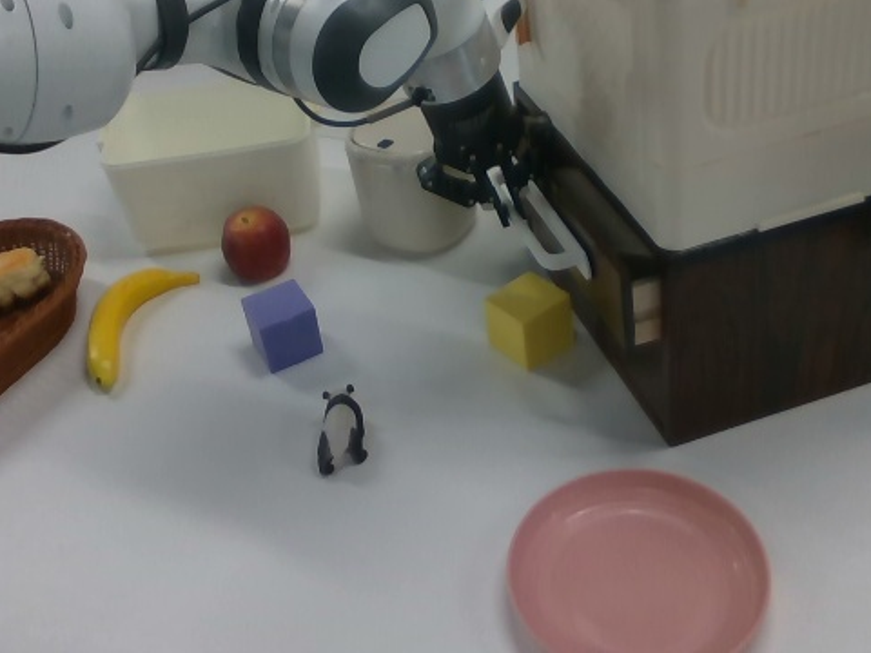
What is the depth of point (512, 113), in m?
0.935
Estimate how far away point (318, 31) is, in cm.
76.0
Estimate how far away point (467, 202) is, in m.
0.994
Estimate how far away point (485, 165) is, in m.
0.973
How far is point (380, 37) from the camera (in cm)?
77.0
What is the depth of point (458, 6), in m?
0.838
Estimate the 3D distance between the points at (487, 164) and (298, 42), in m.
0.258
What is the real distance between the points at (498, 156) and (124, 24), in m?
0.401
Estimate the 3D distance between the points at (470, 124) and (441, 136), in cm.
3.2
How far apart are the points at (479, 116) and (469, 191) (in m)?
0.111
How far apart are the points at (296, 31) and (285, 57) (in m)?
0.022
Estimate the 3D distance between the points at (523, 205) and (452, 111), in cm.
15.9
